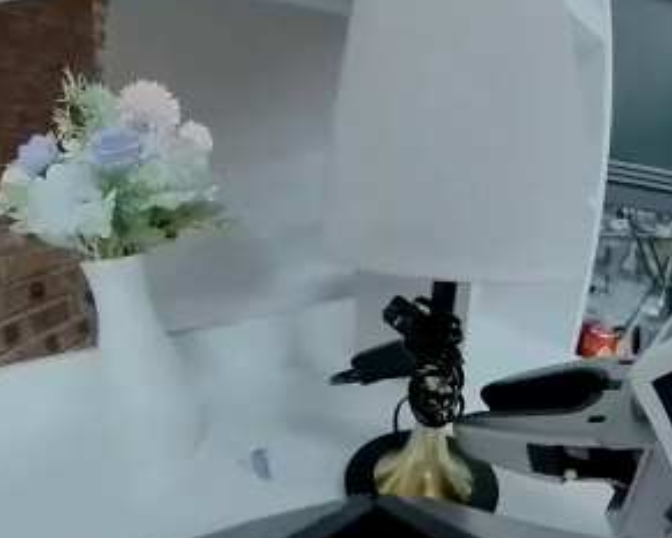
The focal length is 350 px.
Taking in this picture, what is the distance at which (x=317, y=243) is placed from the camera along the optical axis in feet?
2.495

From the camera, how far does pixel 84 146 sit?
23.0cm

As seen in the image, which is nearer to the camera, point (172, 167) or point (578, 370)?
point (578, 370)

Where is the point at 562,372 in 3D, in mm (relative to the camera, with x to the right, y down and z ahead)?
(147, 65, 192)

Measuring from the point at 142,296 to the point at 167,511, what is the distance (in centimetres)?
18.4

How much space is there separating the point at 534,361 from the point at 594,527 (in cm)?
28.9

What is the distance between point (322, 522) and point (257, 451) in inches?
9.44

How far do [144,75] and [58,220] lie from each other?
720 millimetres

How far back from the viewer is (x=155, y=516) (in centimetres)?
23.4

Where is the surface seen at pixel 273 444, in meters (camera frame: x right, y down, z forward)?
(-0.066, 0.178, 0.327)

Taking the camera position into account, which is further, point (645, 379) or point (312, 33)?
point (312, 33)

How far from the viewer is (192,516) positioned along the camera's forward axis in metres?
0.237

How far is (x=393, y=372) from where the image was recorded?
0.757 ft

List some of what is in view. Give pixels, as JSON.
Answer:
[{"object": "lamp", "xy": [458, 102]}]

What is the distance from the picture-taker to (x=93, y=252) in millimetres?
249

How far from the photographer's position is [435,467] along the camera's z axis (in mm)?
228

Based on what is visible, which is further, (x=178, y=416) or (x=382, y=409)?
(x=382, y=409)

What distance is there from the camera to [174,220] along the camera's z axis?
27.7cm
